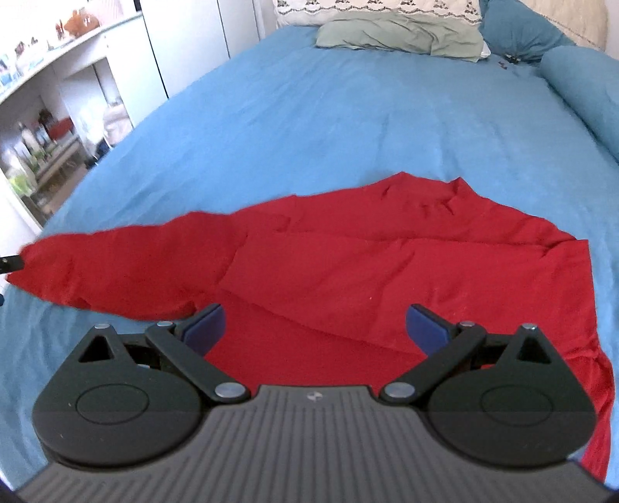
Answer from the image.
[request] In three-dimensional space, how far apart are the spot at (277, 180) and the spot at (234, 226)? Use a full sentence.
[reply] The real-world distance between the spot at (277, 180) and the spot at (234, 226) is approximately 10.5 cm.
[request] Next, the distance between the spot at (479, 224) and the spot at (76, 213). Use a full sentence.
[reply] The distance of the spot at (479, 224) from the spot at (76, 213) is about 63.0 cm.
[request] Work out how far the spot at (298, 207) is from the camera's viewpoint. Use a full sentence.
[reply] The range from the camera to the spot at (298, 207) is 35.4 cm.
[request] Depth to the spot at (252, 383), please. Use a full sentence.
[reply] The range from the camera to the spot at (252, 383) is 20.8 cm.
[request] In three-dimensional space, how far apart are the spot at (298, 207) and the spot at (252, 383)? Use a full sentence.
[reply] The direct distance between the spot at (298, 207) and the spot at (252, 383) works out to 21.7 cm.
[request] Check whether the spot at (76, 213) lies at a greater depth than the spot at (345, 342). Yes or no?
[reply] Yes.
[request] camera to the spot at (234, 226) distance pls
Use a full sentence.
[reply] Measured from the camera, the spot at (234, 226) is 33.8 cm away.
